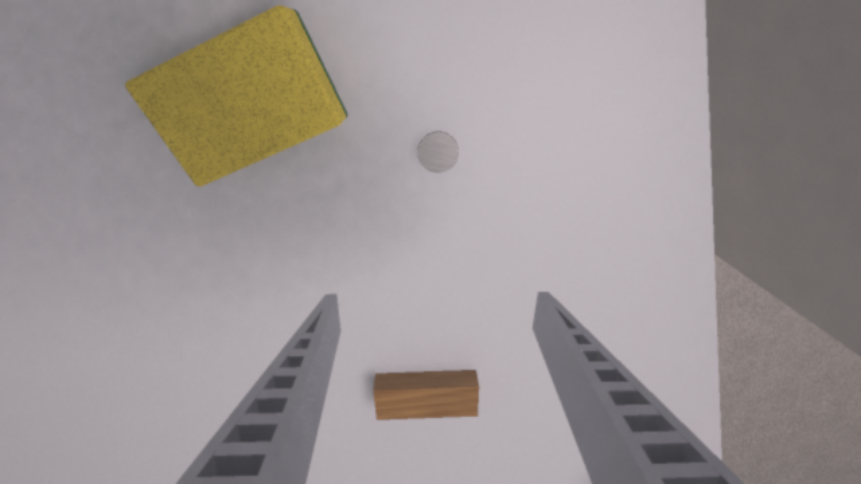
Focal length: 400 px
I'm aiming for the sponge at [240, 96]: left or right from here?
Left.
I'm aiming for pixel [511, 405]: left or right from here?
Right.
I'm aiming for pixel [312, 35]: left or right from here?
Left.
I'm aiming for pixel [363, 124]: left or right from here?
Left.
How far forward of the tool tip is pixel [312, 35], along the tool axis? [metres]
0.118 metres.
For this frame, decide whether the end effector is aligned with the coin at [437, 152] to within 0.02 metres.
No.
